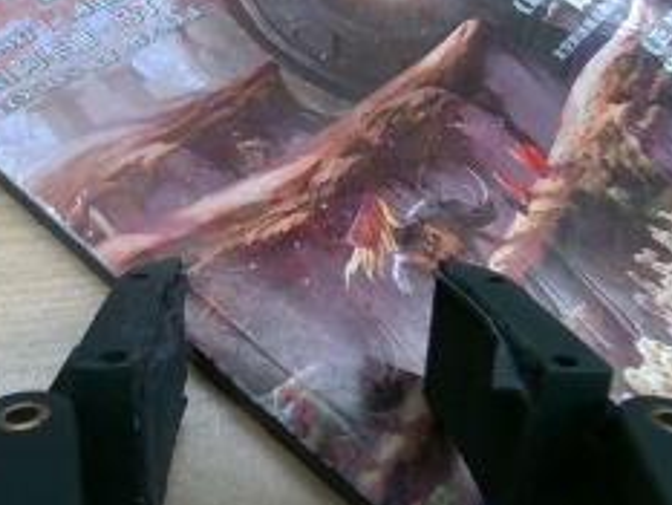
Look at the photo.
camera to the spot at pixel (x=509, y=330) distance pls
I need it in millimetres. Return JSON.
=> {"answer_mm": 79}
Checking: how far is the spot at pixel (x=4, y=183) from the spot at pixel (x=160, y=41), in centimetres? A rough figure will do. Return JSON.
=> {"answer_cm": 5}
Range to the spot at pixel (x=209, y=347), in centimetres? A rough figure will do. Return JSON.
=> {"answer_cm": 9}
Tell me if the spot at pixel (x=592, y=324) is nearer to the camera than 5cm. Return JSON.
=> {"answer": false}
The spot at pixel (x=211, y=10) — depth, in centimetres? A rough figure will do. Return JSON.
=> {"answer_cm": 15}
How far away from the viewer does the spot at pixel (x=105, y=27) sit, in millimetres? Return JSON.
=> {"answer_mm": 142}
